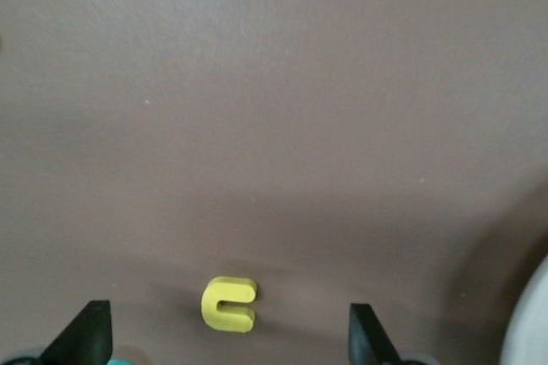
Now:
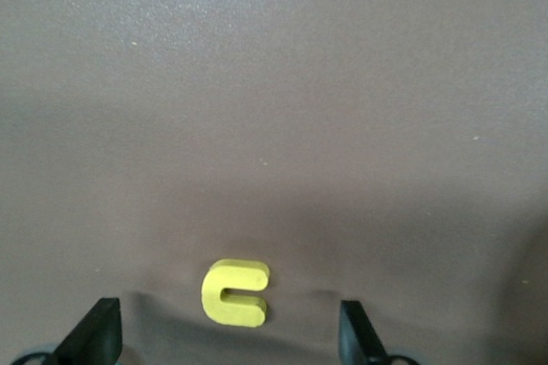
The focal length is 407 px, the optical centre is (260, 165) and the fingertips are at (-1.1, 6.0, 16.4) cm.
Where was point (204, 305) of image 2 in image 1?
[203, 314]
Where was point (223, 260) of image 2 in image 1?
[218, 277]
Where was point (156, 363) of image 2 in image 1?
[163, 361]
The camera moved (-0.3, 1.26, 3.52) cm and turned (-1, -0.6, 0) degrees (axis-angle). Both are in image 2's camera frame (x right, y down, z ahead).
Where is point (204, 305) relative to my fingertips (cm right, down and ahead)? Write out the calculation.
Same point in image 1: (203, 314)
Lens distortion: small
Corrected for the turn = (203, 314) rotated by (1, 0.6, 0) degrees = (208, 306)
Parallax in x = 208 - 204 = 4 px, too small to triangulate
Depth ≈ 15.2 cm
Right of the camera = (x - centre x) · depth / focal length = (204 - 260) · 15.2 / 407 = -2.1 cm
Down from the camera = (y - centre y) · depth / focal length = (305 - 165) · 15.2 / 407 = 5.2 cm
From the fingertips = (right, down, depth) - fingertips = (-2.1, 5.2, 15.2) - (-1.1, 6.0, 16.4) = (-1.0, -0.8, -1.2) cm
Would closing now pinch that exact spot? yes
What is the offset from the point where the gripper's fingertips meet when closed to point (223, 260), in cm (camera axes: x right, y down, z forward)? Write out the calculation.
Same point in image 1: (218, 277)
Lens distortion: small
Corrected for the turn = (218, 277) rotated by (1, 0.6, 0) degrees = (222, 269)
Parallax in y = 269 - 260 = 9 px, too small to triangulate
Depth ≈ 15.4 cm
Right of the camera = (x - centre x) · depth / focal length = (223 - 260) · 15.4 / 407 = -1.4 cm
Down from the camera = (y - centre y) · depth / focal length = (260 - 165) · 15.4 / 407 = 3.6 cm
From the fingertips = (right, down, depth) - fingertips = (-1.4, 3.6, 15.4) - (-1.1, 6.0, 16.4) = (-0.3, -2.4, -1.0) cm
Would closing now pinch that exact spot? no
